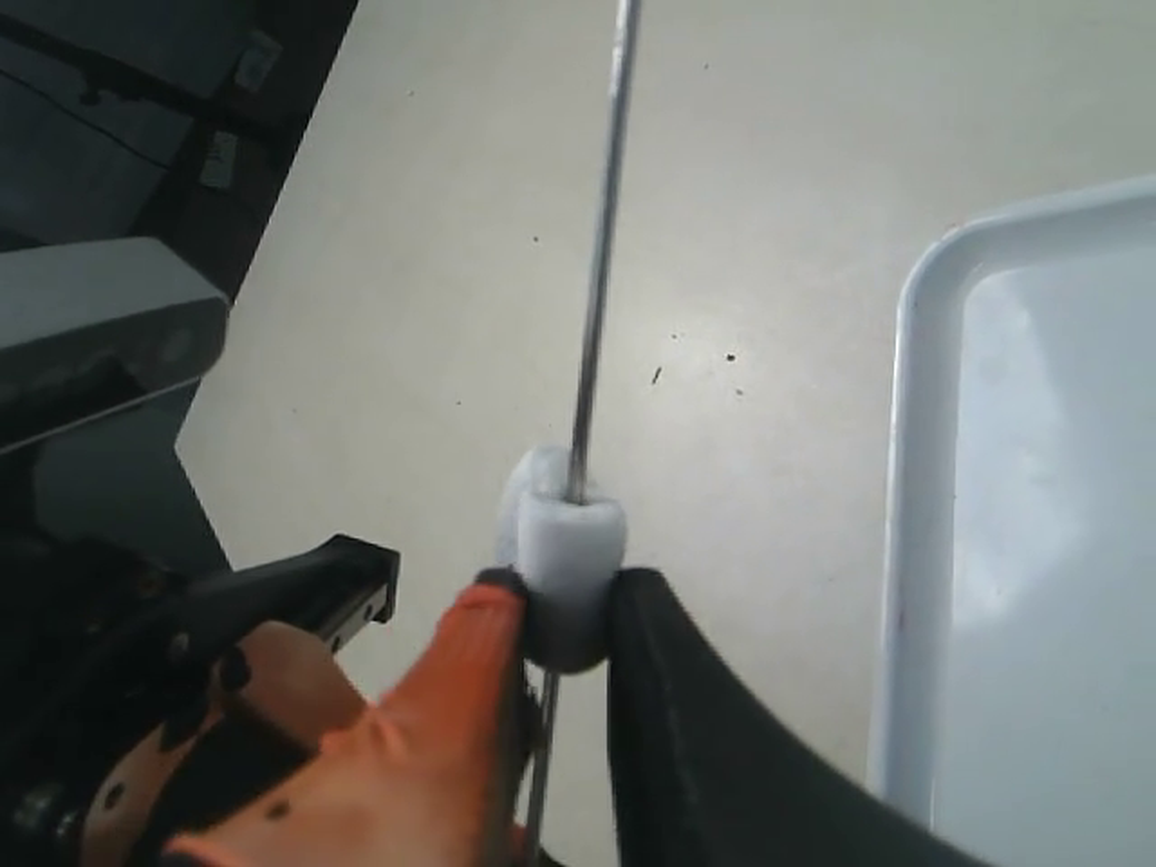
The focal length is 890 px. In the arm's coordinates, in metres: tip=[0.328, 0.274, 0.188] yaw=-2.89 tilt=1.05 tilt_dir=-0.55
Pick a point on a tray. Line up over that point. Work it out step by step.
Tray: at (1014, 732)
Going straight down, the gripper lands at: (1124, 669)
Offset right in the image ≈ -0.031 m
Offset up in the image ≈ -0.017 m
Image right, in the arm's axes = (cos(yaw), sin(yaw)) = (cos(-2.89), sin(-2.89)) = (-0.969, -0.249)
Image up, in the arm's axes = (-sin(yaw), cos(yaw)) = (0.249, -0.969)
Move = offset right * image right + offset up * image up = -0.031 * (-0.969, -0.249) + (-0.017) * (0.249, -0.969) = (0.026, 0.024) m
Goal = tip + move = (0.328, 0.274) + (0.026, 0.024) = (0.354, 0.298) m
Distance to move = sqrt(0.026^2 + 0.024^2) = 0.035 m
Already lined up (within 0.02 m)? 0.035 >= 0.02, so no
